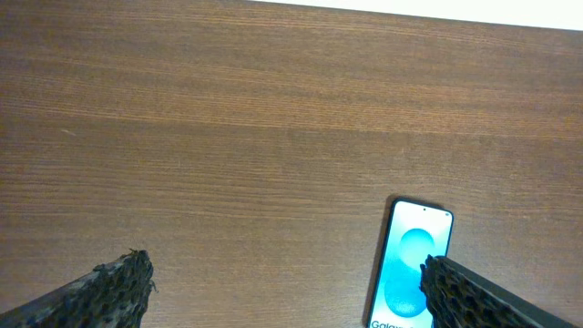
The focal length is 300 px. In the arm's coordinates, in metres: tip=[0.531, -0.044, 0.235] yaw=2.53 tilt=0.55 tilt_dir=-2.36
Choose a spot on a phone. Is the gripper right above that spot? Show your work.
Phone: pixel (420, 221)
Spot straight below the gripper: (266, 212)
Offset right in the picture ≈ 0.180 m
Offset up in the picture ≈ -0.009 m
Picture right, in the arm's axes = (cos(yaw), sin(yaw)) = (cos(2.53), sin(2.53)) = (-0.819, 0.574)
Picture up, in the arm's axes = (-sin(yaw), cos(yaw)) = (-0.574, -0.819)
Move = offset right × picture right + offset up × picture up = 0.180 × (-0.819, 0.574) + (-0.009) × (-0.574, -0.819) = (-0.142, 0.111) m
Target = tip + move = (0.531, -0.044) + (-0.142, 0.111) = (0.389, 0.067) m
Distance to move = √((-0.142)² + 0.111²) = 0.180 m
Lined up (within 0.02 m)? 0.180 ≥ 0.02, so no
